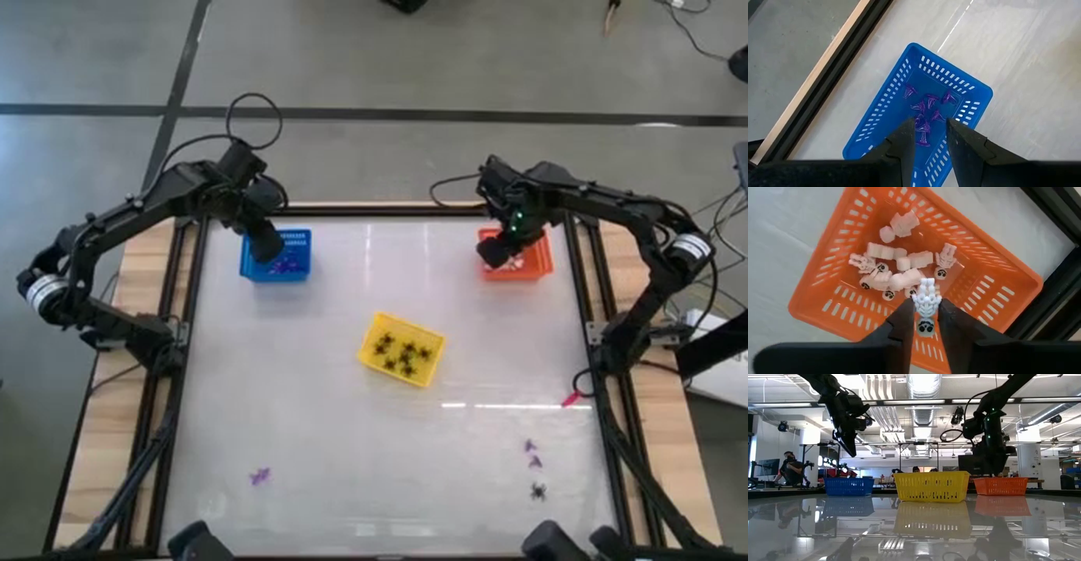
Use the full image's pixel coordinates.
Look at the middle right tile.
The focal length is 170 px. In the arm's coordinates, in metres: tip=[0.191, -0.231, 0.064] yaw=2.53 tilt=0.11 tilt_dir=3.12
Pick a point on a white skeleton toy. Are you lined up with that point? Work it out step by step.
White skeleton toy: at (925, 304)
Going straight down, the gripper lands at: (930, 309)
Gap right in the picture ≈ -0.003 m
Gap up in the picture ≈ 0.006 m
Picture right, in the arm's axes = (cos(yaw), sin(yaw)) = (cos(2.53), sin(2.53)) = (-0.819, 0.574)
Picture up, in the arm's axes = (-sin(yaw), cos(yaw)) = (-0.574, -0.819)
Move = gap right × picture right + gap up × picture up = -0.003 × (-0.819, 0.574) + 0.006 × (-0.574, -0.819) = (-0.001, -0.007) m
Goal = tip + move = (0.191, -0.231) + (-0.001, -0.007) = (0.190, -0.238) m
Length of the move = √((-0.001)² + (-0.007)²) = 0.007 m
Lined up (within 0.02 m)? 0.007 < 0.02, so yes
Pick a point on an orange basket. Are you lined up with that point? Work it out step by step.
Orange basket: at (992, 293)
Going straight down, the gripper lands at: (930, 309)
Gap right in the picture ≈ 0.069 m
Gap up in the picture ≈ -0.009 m (measured parallel to the ground, though from here the point appears above the landing spot)
Picture right, in the arm's axes = (cos(yaw), sin(yaw)) = (cos(2.53), sin(2.53)) = (-0.819, 0.574)
Picture up, in the arm's axes = (-sin(yaw), cos(yaw)) = (-0.574, -0.819)
Move = gap right × picture right + gap up × picture up = 0.069 × (-0.819, 0.574) + (-0.009) × (-0.574, -0.819) = (-0.051, 0.047) m
Goal = tip + move = (0.191, -0.231) + (-0.051, 0.047) = (0.140, -0.184) m
Length of the move = √((-0.051)² + 0.047²) = 0.069 m
Lined up (within 0.02 m)? 0.069 ≥ 0.02, so no
